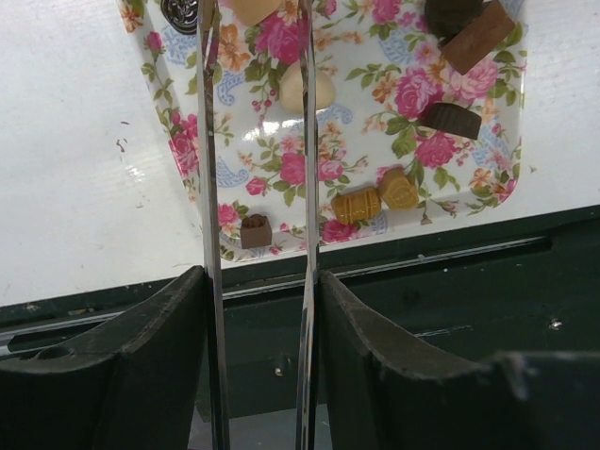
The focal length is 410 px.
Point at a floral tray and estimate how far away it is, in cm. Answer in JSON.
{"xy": [379, 57], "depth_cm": 24.0}
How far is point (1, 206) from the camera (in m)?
0.288
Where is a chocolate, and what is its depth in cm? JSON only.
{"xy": [488, 30], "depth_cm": 22.0}
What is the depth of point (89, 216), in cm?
29.3
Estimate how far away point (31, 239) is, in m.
0.301
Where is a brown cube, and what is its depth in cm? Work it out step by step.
Pixel: (254, 230)
Opposite edges: (256, 214), (256, 246)
Size in the image = 246 - 214 = 32 px
True size ≈ 2.2 cm
Distance = focal length · true size / size in the image = 410 · 2.2 / 32 = 28.2 cm
